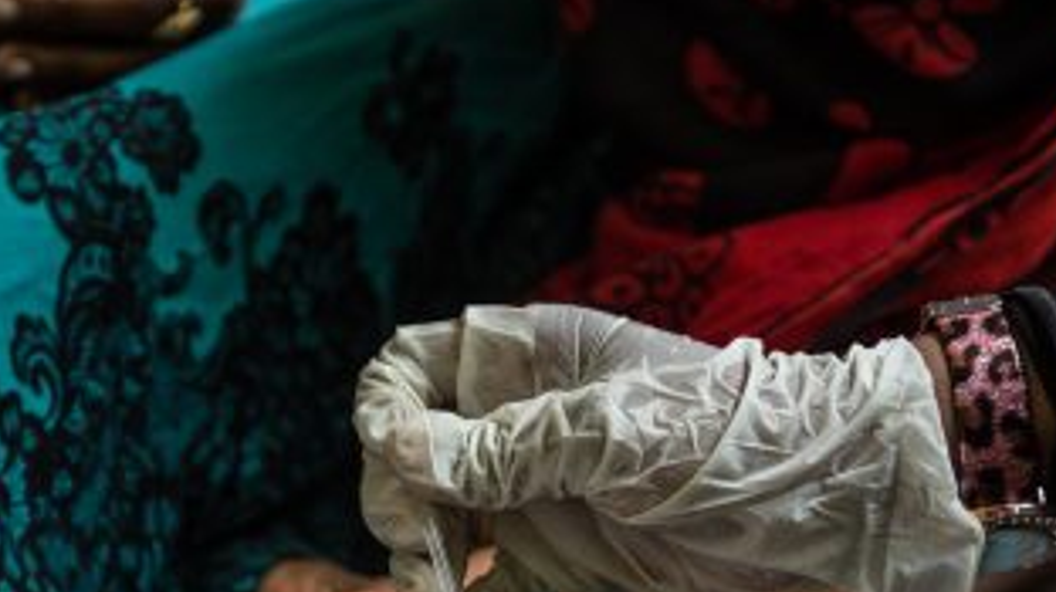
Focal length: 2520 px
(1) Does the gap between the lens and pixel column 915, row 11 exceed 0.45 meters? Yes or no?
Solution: yes
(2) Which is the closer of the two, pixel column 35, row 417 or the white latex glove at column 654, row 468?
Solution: the white latex glove at column 654, row 468
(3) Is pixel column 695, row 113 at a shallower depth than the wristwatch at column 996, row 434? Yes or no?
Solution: no
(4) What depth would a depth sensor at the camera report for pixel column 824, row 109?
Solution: around 0.881 meters
